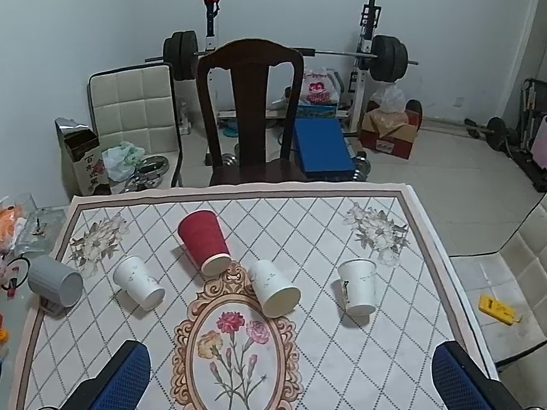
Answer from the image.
What's the distance from my viewpoint to the red cup near [201, 234]?
Answer: 0.627m.
Need the white paper cup near [277, 296]'s length.
Answer: 0.103m.
Can I get the width of the red cup near [201, 234]?
Answer: 0.076m.
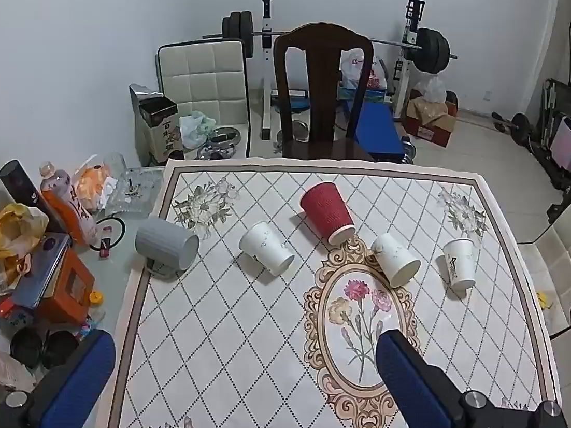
What's the distance from my viewpoint to the red paper cup near [323, 203]?
Answer: 0.619m.
Can I get the width of the red paper cup near [323, 203]?
Answer: 0.077m.
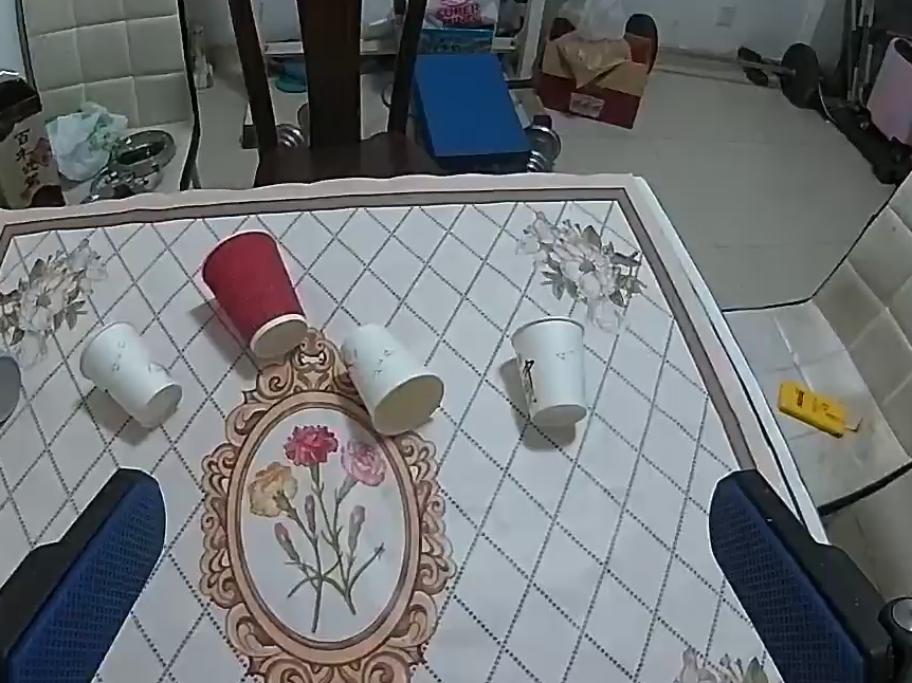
What's the distance from my viewpoint to the white paper cup near [391, 383]?
Answer: 0.563m.
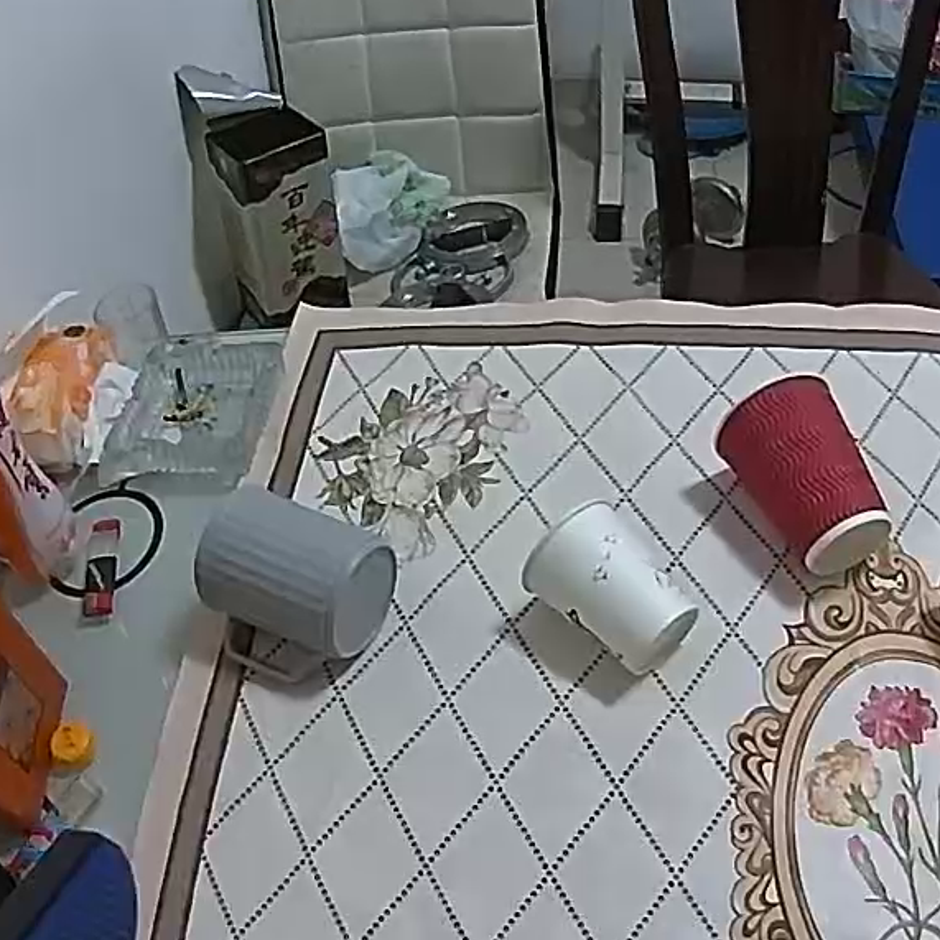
What's the distance from my viewpoint to the grey mug near [302, 580]?
Answer: 0.579m.
